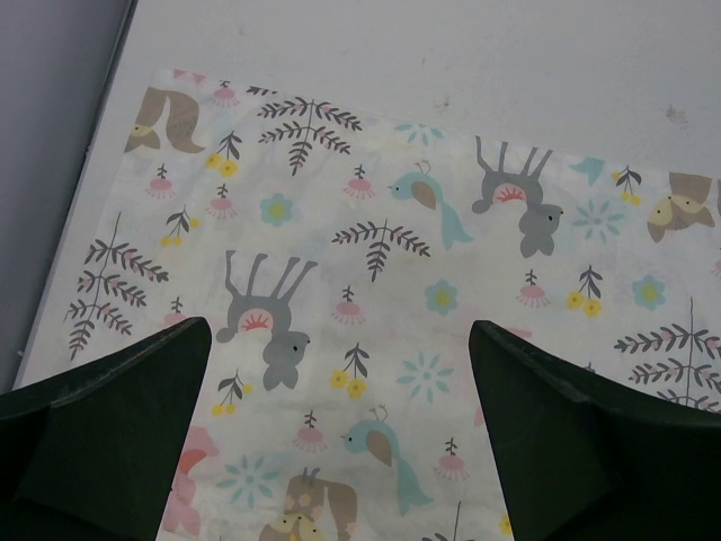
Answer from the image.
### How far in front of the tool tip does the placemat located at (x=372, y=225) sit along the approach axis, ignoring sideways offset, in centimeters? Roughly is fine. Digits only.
17

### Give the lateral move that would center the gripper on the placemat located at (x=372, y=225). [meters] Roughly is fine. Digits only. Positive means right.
0.02

